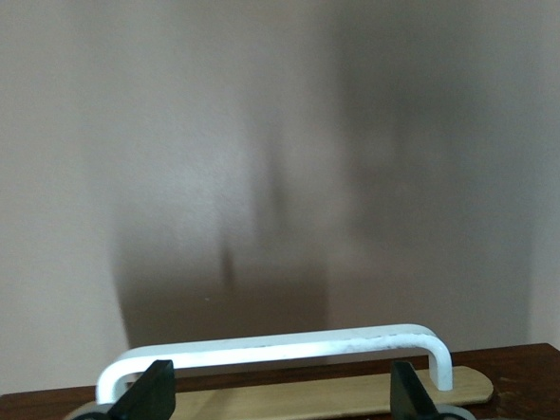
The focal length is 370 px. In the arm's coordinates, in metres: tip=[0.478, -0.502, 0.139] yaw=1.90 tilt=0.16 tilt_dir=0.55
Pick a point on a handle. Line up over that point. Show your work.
Handle: pixel (275, 346)
Where the gripper would land: (284, 358)
Gap right in the image ≈ -0.003 m
Gap up in the image ≈ 0.005 m
Image right, in the arm's axes = (cos(yaw), sin(yaw)) = (cos(1.90), sin(1.90)) = (-0.323, 0.946)
Image up, in the arm's axes = (-sin(yaw), cos(yaw)) = (-0.946, -0.323)
Move = gap right · image right + gap up · image up = -0.003 · (-0.323, 0.946) + 0.005 · (-0.946, -0.323) = (-0.004, -0.004) m
Target = tip + move = (0.478, -0.502) + (-0.004, -0.004) = (0.474, -0.506) m
Length of the move = √((-0.004)² + (-0.004)²) = 0.006 m
Lined up before moving (within 0.02 m)? 0.006 < 0.02, so yes
